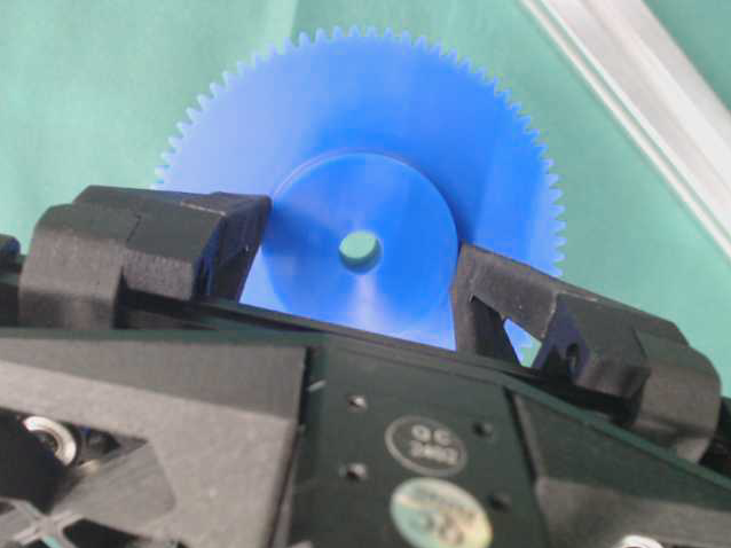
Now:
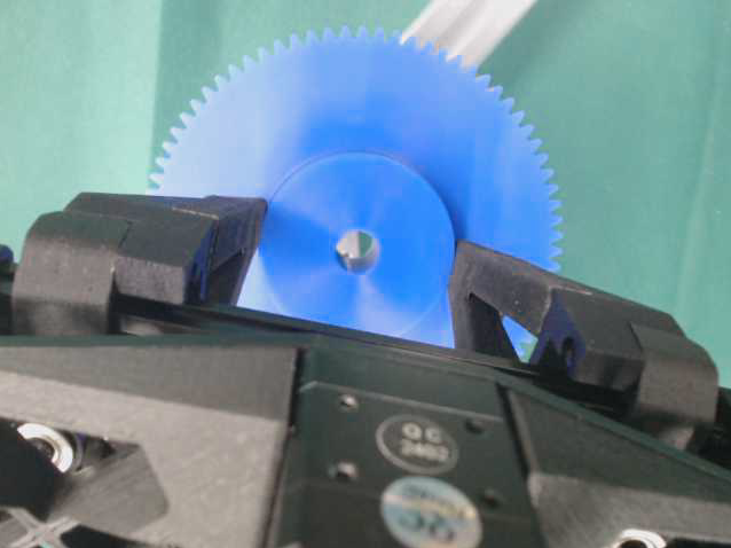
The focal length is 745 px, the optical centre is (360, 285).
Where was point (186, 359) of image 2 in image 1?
moved
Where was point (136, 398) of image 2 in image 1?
moved
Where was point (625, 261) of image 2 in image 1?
out of view
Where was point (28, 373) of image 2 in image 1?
moved
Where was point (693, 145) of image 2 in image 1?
out of view
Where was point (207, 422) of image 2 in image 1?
moved
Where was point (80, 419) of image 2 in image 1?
moved
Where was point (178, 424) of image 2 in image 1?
moved
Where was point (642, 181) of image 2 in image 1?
out of view
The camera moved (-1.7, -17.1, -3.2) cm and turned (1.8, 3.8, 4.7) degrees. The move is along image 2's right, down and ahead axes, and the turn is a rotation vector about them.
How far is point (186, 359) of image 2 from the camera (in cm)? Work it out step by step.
Match in image 1: it moved, so can't triangulate
Depth by eye ≈ 10.1 cm
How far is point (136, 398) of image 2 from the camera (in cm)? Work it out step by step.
Match in image 1: it moved, so can't triangulate
Depth by eye ≈ 9.2 cm
